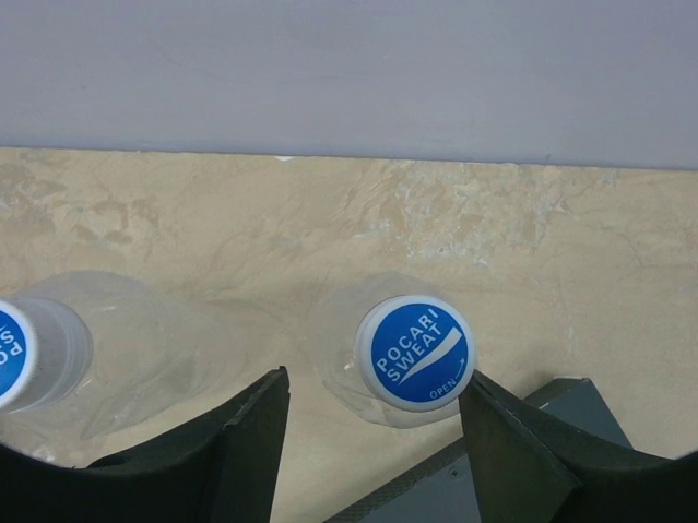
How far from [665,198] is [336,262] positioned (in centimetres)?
26.0

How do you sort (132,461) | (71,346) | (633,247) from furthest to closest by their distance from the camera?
(633,247)
(71,346)
(132,461)

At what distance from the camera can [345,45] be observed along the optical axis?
24.9cm

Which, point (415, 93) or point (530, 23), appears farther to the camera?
point (415, 93)

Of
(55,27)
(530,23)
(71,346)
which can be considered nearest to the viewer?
(71,346)

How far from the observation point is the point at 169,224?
13.66 inches

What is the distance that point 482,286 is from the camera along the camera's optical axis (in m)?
0.34

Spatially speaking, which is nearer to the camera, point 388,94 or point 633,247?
point 388,94

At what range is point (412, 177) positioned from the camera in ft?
1.17

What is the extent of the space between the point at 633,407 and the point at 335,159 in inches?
10.92

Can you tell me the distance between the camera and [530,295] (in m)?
0.33

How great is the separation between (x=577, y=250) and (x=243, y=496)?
31.8 cm

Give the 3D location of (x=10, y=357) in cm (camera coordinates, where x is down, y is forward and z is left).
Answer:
(2.3, 12.0, 8.2)

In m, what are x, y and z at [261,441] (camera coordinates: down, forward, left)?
(0.041, 0.107, 0.019)

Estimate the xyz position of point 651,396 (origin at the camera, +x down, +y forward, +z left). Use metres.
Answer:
(0.095, 0.317, -0.213)

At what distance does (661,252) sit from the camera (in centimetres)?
34.1

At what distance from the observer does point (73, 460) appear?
0.31m

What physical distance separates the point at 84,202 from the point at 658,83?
38.4cm

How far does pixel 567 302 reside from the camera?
33.3cm

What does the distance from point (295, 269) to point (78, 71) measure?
174 millimetres

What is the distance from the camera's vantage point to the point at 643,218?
1.141 ft

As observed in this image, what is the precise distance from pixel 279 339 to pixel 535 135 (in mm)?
227

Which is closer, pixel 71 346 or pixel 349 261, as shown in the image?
pixel 71 346
